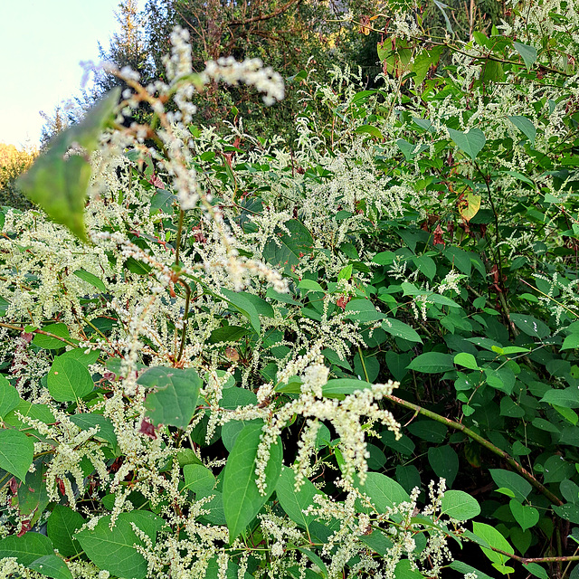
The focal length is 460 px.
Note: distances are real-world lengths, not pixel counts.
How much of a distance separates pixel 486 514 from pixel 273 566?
50.1 inches

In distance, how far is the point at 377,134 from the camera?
81.6 inches

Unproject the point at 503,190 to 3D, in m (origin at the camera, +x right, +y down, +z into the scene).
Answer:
(1.03, -0.48, 2.23)

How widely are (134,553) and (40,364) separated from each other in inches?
32.3

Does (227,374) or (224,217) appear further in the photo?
(224,217)

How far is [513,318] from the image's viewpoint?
182 cm

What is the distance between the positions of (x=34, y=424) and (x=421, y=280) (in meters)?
1.76

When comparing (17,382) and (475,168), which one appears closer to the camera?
(17,382)

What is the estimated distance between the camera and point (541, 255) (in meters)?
2.53

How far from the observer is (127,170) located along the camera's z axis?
6.12 feet

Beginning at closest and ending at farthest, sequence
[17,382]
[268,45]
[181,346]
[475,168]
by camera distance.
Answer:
1. [181,346]
2. [17,382]
3. [475,168]
4. [268,45]

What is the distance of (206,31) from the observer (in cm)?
1135

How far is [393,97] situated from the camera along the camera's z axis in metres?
2.54

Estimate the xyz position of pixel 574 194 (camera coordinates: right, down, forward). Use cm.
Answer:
(123, -41, 198)

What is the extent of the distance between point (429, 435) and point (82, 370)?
138 centimetres

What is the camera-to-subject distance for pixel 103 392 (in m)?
1.50

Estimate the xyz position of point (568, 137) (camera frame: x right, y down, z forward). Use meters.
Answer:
(1.37, -0.75, 2.26)

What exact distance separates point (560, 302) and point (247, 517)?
1.61m

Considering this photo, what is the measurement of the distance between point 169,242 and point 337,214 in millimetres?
782

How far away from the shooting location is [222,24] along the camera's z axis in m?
10.6

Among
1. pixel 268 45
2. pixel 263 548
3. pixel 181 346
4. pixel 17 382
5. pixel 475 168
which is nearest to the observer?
pixel 181 346

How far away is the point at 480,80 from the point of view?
2092mm

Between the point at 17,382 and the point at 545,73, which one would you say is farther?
the point at 545,73
